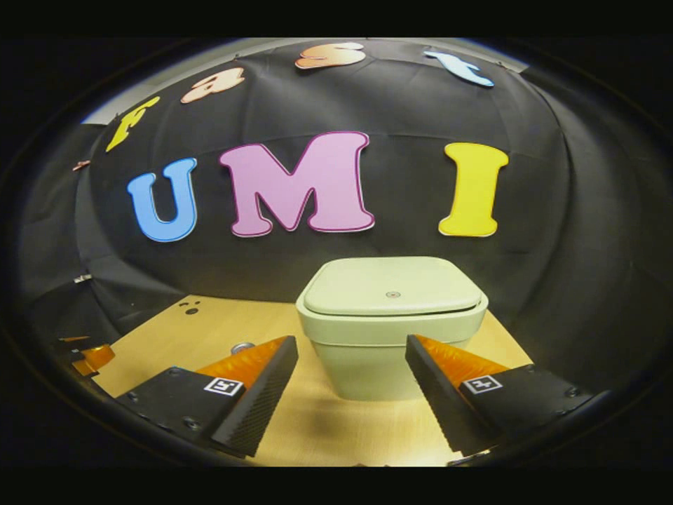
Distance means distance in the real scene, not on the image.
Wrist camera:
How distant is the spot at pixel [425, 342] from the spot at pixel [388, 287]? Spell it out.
One hundred eleven millimetres.
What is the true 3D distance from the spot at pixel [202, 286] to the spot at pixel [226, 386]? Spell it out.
Seven hundred fifty-six millimetres.
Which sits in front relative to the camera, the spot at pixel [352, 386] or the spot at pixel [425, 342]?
The spot at pixel [425, 342].
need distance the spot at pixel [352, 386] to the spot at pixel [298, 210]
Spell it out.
Four hundred thirty-one millimetres.
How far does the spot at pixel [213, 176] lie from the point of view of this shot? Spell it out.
Four hundred fifty-two millimetres.
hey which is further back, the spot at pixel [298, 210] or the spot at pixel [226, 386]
The spot at pixel [298, 210].
